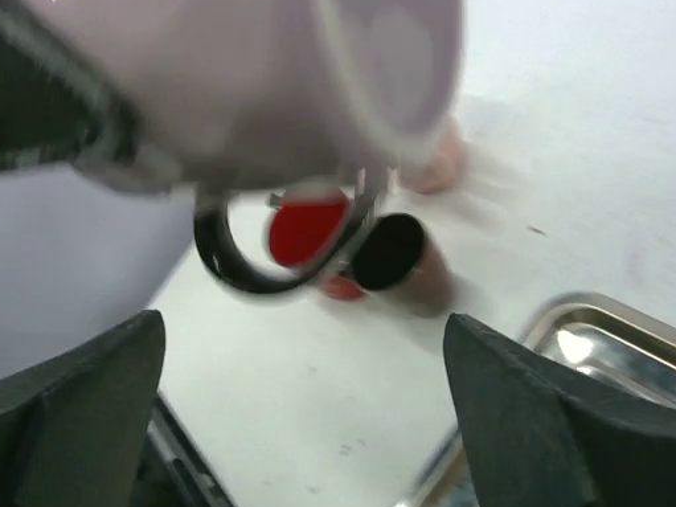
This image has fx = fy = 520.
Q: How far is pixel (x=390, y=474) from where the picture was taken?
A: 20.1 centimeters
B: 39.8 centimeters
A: B: 39.8 centimeters
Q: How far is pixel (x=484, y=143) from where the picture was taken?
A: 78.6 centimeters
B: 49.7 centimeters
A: B: 49.7 centimeters
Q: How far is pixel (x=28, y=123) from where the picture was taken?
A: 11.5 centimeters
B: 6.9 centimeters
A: A: 11.5 centimeters
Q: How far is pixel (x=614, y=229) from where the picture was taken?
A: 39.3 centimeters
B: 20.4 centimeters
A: A: 39.3 centimeters
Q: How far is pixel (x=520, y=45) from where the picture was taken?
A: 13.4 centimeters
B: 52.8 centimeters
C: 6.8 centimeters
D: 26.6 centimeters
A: B: 52.8 centimeters
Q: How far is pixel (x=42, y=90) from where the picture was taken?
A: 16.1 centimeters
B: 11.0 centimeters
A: B: 11.0 centimeters
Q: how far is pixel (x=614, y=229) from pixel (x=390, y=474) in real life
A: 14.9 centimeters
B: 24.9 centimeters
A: B: 24.9 centimeters
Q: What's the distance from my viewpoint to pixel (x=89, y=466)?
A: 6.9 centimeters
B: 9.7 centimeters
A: B: 9.7 centimeters
